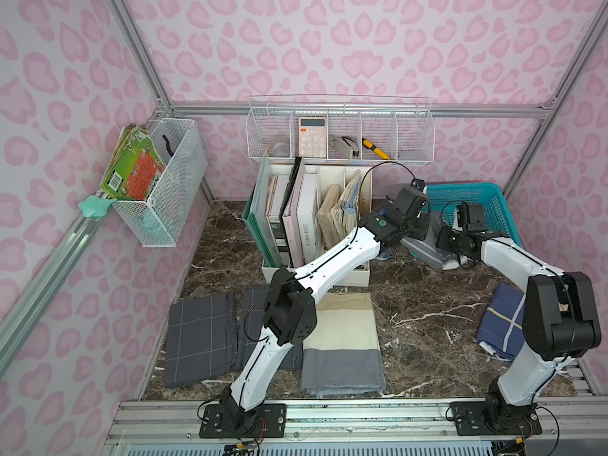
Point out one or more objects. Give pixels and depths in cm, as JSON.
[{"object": "cream and grey folded pillowcase", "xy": [345, 359], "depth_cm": 83.0}, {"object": "yellow utility knife", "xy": [378, 151], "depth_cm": 99.6}, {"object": "mint green clip", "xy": [92, 208], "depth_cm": 63.2}, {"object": "grey stapler", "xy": [344, 143], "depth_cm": 100.9}, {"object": "green red booklet", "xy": [136, 165], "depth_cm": 74.8}, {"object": "clear tape roll", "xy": [281, 150], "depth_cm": 100.0}]
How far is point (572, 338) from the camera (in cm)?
48.4
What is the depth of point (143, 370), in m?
0.87
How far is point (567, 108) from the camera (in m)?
0.94
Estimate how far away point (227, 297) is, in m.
0.95
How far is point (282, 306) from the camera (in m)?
0.58
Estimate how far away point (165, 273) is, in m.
0.99
